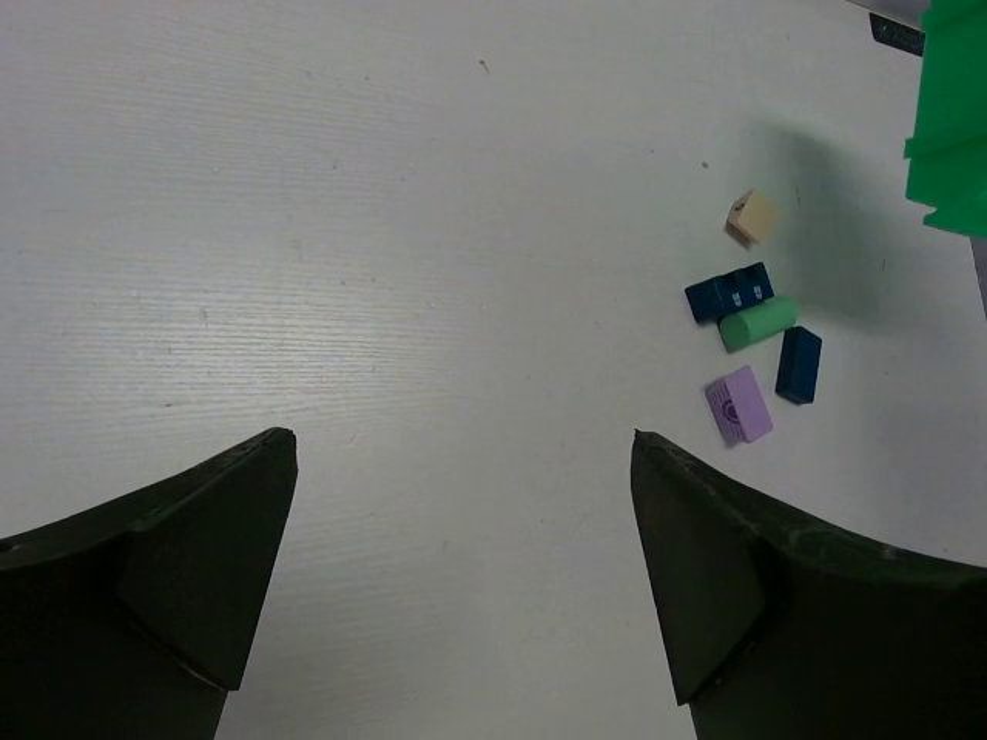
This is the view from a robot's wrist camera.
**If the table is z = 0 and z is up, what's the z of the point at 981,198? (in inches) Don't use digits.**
Seven inches.

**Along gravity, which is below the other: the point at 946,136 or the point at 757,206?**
The point at 757,206.

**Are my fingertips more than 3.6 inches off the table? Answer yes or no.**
Yes.

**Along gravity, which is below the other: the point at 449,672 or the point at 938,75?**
The point at 449,672.

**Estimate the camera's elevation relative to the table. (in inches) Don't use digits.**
Fourteen inches.

